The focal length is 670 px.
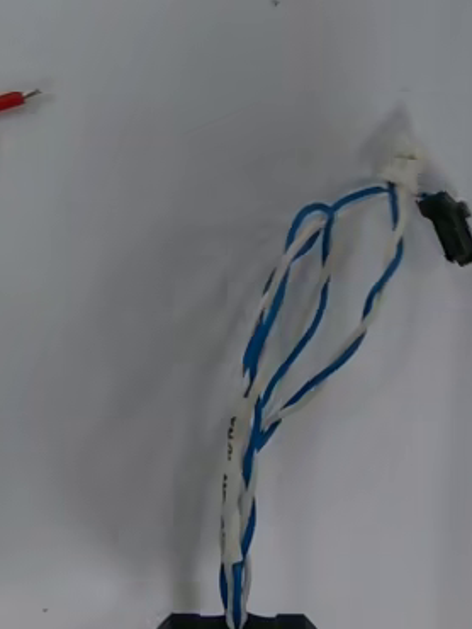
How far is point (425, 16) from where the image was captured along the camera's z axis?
0.102 m

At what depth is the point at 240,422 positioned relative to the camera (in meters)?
0.112

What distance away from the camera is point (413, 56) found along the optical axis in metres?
0.103

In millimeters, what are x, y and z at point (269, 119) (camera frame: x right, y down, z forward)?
(5, -29, 100)

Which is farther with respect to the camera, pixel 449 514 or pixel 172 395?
pixel 449 514

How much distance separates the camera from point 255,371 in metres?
0.110

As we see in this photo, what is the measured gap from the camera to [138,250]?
0.328 feet

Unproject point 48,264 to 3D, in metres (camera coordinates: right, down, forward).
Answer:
(-0.027, -0.007, 0.097)

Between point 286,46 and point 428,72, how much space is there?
0.024 m

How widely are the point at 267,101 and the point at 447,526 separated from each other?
87mm

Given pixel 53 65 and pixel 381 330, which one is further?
pixel 381 330

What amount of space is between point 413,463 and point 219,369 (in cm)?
4.3

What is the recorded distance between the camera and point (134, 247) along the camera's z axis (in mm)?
100

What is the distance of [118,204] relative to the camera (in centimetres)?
9.7

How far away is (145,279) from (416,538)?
2.90 inches

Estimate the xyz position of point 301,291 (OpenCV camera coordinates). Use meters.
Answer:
(0.011, -0.004, 0.109)

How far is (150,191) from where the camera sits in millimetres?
98

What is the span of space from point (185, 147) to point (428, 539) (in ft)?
0.287

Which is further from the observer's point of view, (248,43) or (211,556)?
(211,556)

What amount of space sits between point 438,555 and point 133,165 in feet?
0.310

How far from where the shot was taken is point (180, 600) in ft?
0.389
